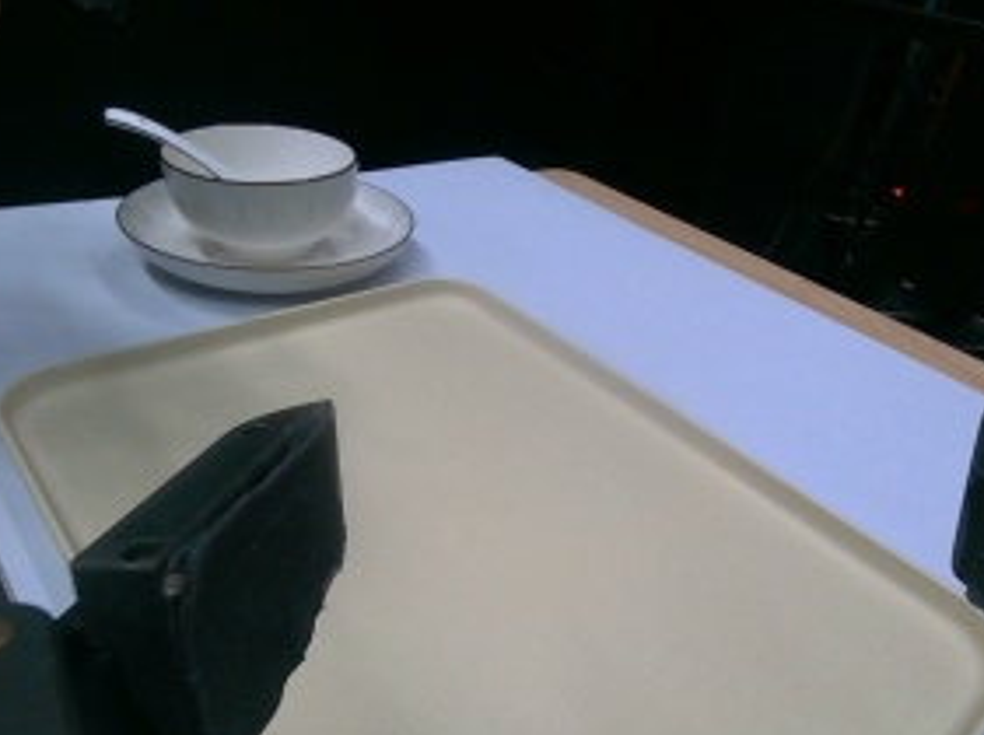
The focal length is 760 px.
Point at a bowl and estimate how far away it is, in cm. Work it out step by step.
Location: (267, 208)
Endpoints: (169, 192), (355, 192)
Span in pixels = 355 - 169 = 186 px
True span: about 10.5 cm
Distance = focal length * true span / span in pixels = 760 * 10.5 / 186 = 42.9 cm
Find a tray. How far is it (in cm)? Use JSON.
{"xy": [628, 645], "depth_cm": 28.4}
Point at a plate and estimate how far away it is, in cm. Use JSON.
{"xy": [365, 243], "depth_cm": 51.5}
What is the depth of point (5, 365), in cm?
37.3
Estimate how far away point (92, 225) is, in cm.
51.4
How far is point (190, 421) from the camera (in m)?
0.355
